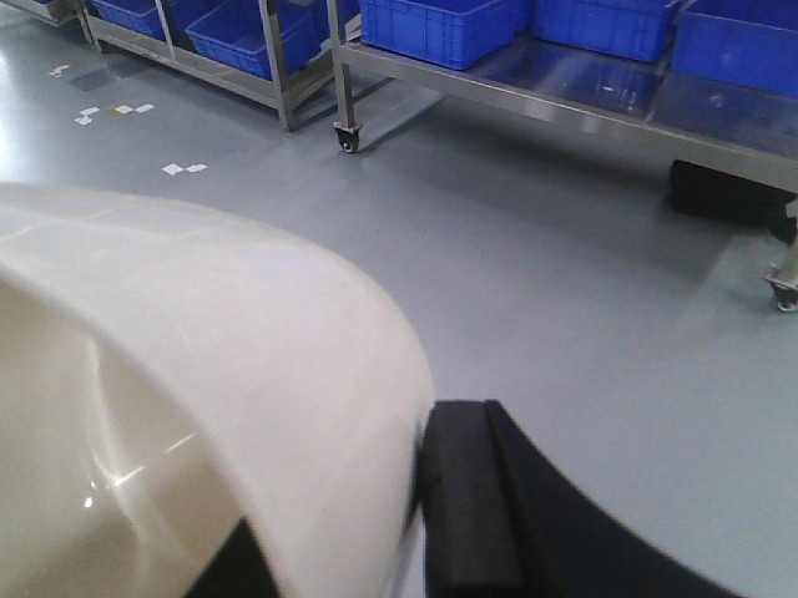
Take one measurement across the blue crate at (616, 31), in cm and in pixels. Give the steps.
Physical size: about 40.1 cm
Edges: (533, 31), (673, 31)
Size in pixels = 673 - 533 = 140 px
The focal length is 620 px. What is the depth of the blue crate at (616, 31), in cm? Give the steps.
Depth = focal length * physical size / size in pixels = 620 * 40.1 / 140 = 177.6 cm
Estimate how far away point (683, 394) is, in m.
1.30
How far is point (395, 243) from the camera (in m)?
1.72
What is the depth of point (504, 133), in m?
2.16
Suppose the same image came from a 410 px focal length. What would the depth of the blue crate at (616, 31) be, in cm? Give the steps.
Depth = focal length * physical size / size in pixels = 410 * 40.1 / 140 = 117.4 cm
